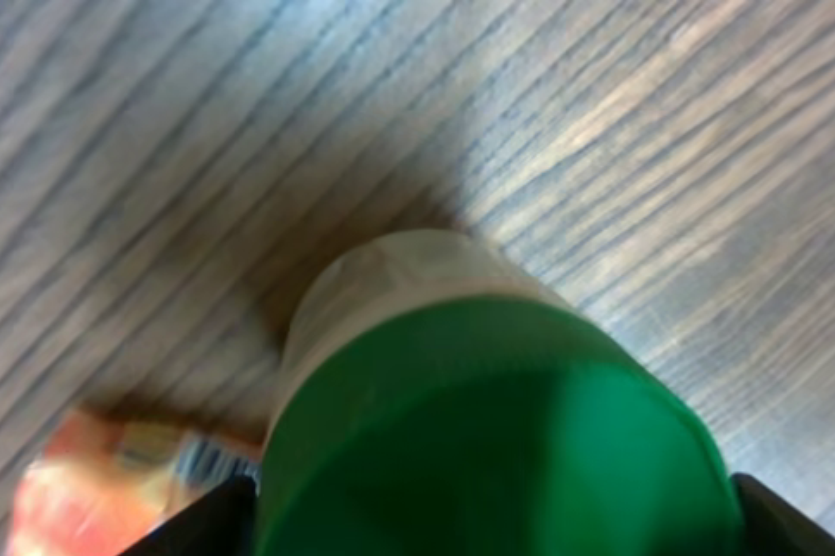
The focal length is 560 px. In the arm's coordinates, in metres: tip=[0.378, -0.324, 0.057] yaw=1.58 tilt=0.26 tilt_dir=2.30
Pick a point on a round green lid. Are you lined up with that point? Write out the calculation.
Round green lid: at (495, 489)
Where the gripper would land: (411, 376)
Error right in the picture ≈ -0.001 m
Error up in the picture ≈ 0.021 m (measured in the arm's xy plane; from this camera angle, the point appears below the landing spot)
Picture right, in the arm's axes = (cos(yaw), sin(yaw)) = (cos(1.58), sin(1.58)) = (-0.009, 1.000)
Picture up, in the arm's axes = (-sin(yaw), cos(yaw)) = (-1.000, -0.009)
Move = error right × picture right + error up × picture up = -0.001 × (-0.009, 1.000) + 0.021 × (-1.000, -0.009) = (-0.021, -0.001) m
New position = tip + move = (0.378, -0.324) + (-0.021, -0.001) = (0.357, -0.325) m
Length of the move = √((-0.021)² + (-0.001)²) = 0.021 m
Lined up (within 0.02 m)? 0.021 ≥ 0.02, so no
